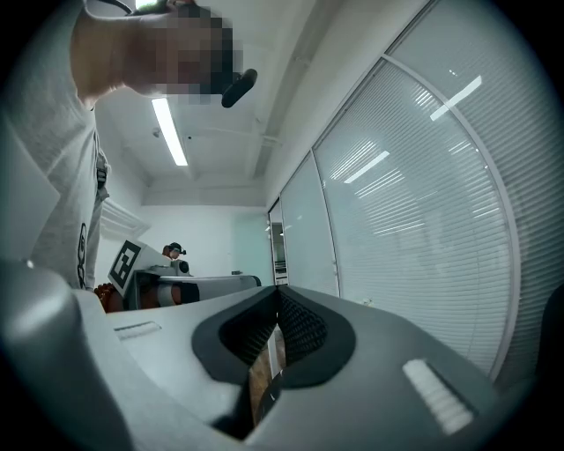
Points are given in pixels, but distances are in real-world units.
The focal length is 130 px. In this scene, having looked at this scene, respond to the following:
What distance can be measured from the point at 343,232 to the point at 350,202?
0.838ft

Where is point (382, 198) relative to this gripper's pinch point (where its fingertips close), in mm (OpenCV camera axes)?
(634, -198, 593)

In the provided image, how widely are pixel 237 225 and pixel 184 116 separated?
242.3cm

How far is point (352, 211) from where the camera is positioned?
3.089 feet

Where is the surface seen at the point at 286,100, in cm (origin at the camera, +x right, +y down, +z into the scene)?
(9.1, -198.7, 173.1)

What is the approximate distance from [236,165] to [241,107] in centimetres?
152.1

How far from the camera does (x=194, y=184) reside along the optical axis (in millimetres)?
2973

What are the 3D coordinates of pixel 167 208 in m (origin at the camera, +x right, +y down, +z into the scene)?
(-2.728, -0.333, 2.629)

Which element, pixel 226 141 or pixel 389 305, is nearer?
pixel 389 305

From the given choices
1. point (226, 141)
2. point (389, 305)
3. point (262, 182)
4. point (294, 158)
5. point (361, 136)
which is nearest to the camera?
point (389, 305)

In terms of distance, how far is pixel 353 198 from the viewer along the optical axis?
36.27 inches

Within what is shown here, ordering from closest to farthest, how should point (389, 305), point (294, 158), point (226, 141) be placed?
point (389, 305)
point (294, 158)
point (226, 141)

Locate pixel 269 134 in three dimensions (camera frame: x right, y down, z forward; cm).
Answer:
(-24.0, -175.1, 236.6)

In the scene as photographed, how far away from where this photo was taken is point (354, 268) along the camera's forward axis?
2.949ft

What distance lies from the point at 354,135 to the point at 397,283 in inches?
42.10

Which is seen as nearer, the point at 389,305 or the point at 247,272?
the point at 389,305

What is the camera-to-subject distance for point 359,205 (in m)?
0.878

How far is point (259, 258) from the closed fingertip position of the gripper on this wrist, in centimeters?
302.2

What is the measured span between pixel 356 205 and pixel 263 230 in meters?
2.507

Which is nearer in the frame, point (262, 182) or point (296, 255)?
point (296, 255)

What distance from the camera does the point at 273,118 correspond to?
2031mm

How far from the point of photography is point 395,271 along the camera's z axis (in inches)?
23.90

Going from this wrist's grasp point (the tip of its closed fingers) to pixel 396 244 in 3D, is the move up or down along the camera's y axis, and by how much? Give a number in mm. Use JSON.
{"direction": "down", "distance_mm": 75}

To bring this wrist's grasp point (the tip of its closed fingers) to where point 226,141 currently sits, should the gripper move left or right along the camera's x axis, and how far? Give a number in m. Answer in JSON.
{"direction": "left", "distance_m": 1.103}

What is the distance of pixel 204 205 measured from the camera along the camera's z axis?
2.930 meters

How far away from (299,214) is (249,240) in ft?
5.527

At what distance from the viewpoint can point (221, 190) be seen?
10.365 ft
